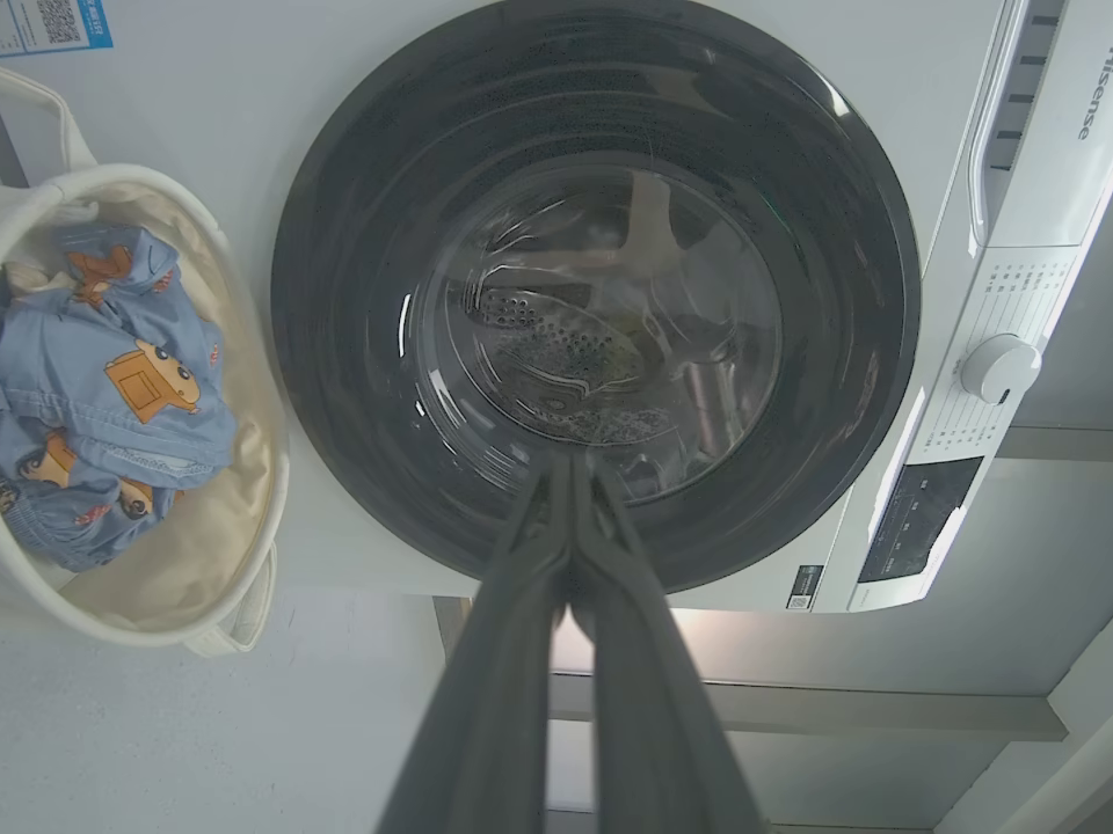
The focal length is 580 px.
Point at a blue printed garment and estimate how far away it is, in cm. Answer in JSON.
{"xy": [103, 421], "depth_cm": 32.5}
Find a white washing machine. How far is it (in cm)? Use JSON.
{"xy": [675, 233], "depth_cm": 43.8}
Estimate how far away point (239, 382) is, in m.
0.478
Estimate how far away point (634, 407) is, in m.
0.530
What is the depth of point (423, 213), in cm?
40.7
